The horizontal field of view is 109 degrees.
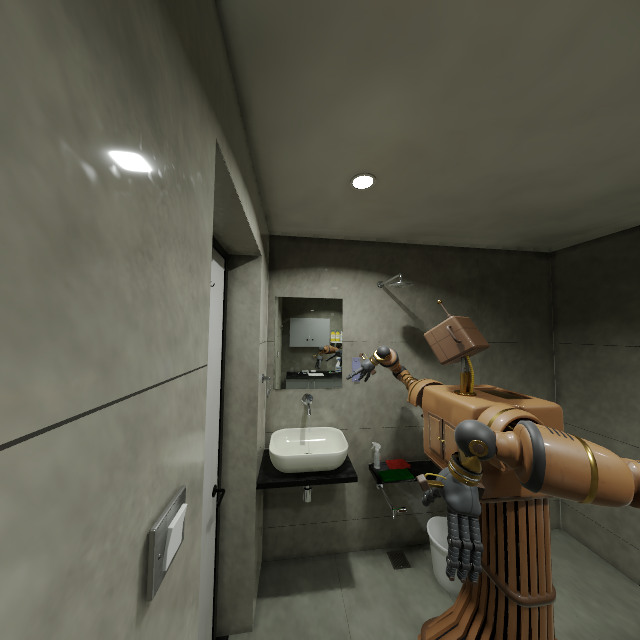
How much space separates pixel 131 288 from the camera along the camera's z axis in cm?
25.0

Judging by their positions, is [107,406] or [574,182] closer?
[107,406]

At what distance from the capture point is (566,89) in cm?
65.8

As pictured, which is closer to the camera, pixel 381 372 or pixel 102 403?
pixel 102 403

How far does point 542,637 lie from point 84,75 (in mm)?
1755

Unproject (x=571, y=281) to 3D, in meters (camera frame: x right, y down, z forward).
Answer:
(2.019, -0.309, 1.816)

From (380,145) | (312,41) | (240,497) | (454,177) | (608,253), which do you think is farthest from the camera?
(608,253)

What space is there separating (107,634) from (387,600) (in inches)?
73.10

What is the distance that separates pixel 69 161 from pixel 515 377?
2.553 metres

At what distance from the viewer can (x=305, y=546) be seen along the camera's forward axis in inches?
62.89

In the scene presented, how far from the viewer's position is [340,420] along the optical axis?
167.2cm

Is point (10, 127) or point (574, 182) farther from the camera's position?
point (574, 182)

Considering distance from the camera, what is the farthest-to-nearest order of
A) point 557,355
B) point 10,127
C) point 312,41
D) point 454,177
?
1. point 557,355
2. point 454,177
3. point 312,41
4. point 10,127

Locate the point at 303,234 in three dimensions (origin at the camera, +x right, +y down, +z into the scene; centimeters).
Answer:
(-12.1, -62.9, 166.4)

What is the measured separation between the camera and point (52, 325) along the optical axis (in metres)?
0.168

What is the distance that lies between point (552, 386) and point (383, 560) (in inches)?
75.40

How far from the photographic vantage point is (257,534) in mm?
1331

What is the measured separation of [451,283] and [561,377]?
1.208m

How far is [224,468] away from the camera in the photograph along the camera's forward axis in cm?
121.8

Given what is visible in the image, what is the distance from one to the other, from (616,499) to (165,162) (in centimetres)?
84.7

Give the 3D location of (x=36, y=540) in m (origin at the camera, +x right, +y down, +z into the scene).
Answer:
(-0.201, 0.156, 0.160)

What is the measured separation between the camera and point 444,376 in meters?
1.793

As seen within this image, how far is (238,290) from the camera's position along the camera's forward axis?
1.273m
